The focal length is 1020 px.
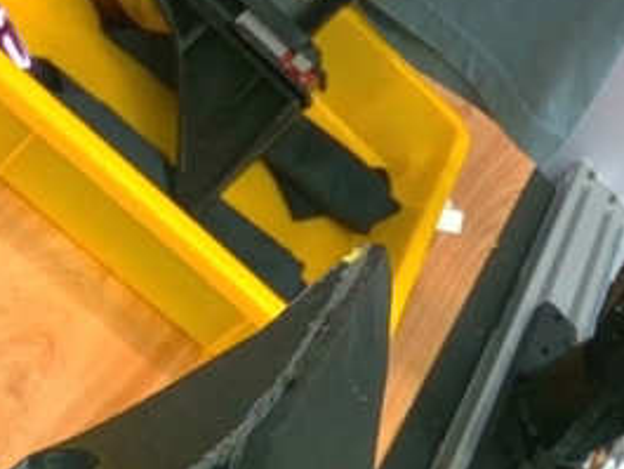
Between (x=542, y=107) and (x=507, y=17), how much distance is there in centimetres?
5.7

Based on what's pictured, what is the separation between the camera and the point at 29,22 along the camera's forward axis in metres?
0.552

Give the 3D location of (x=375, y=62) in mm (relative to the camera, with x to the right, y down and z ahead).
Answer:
(42, -110, 652)

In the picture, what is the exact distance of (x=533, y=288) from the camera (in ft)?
2.401

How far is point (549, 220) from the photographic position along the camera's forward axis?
81.2 centimetres

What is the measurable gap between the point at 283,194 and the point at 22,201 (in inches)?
6.23

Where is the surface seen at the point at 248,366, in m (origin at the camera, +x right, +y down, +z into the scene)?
(-0.006, 0.013, 0.103)

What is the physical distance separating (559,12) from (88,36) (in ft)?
0.846

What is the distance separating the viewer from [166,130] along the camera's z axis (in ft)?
1.887

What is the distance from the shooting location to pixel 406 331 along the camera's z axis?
62.3 centimetres

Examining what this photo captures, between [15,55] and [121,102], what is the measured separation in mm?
71

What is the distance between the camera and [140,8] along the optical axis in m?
0.575

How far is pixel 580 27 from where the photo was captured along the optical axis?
1.812 ft

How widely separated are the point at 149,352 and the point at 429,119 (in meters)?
0.252

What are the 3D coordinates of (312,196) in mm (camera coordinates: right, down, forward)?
(2, -23, 608)

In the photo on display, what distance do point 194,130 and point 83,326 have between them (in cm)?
10.1

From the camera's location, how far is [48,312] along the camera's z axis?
47.9 cm

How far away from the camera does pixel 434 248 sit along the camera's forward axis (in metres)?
0.684
